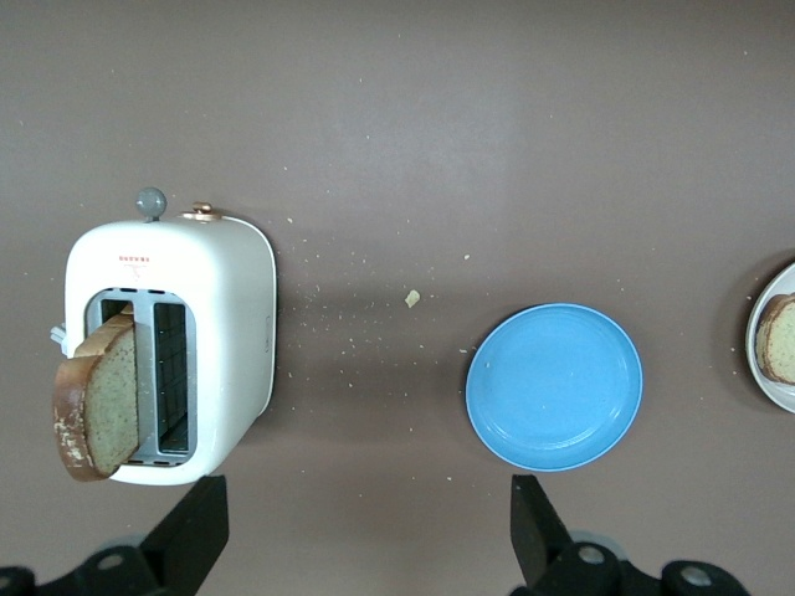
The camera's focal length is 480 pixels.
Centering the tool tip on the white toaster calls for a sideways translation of 14.9 centimeters to the left.
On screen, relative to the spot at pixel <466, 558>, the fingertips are higher.
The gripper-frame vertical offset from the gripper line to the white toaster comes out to 6.8 centimeters up.
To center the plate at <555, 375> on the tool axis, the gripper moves 18.5 centimeters to the right and 5.3 centimeters down.
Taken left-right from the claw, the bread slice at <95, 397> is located 20.0 centimeters to the left.
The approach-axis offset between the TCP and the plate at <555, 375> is 38.0 centimeters.
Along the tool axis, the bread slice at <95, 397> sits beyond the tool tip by 16.1 centimeters.
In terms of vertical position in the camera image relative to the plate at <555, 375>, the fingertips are further down.
